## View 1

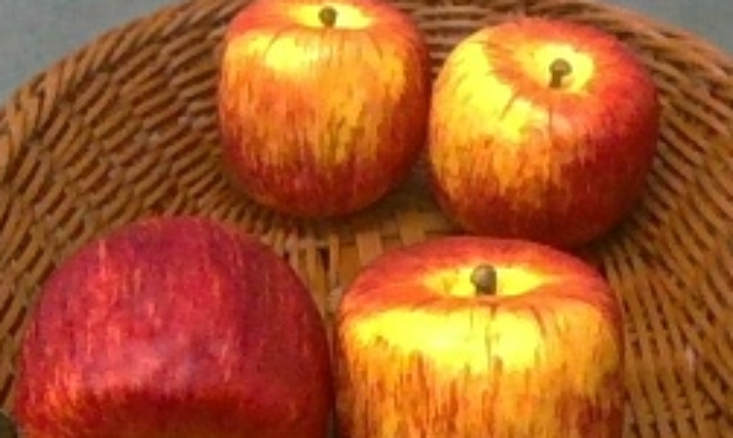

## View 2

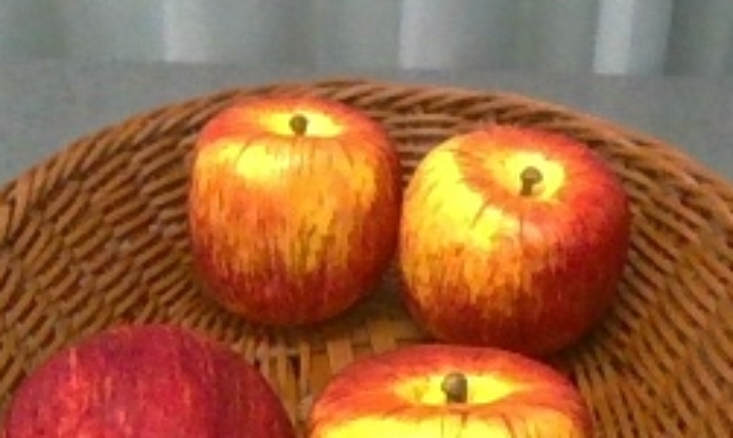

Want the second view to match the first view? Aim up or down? Down
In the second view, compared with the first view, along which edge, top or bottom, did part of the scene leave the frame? Bottom
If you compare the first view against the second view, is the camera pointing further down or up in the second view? Up
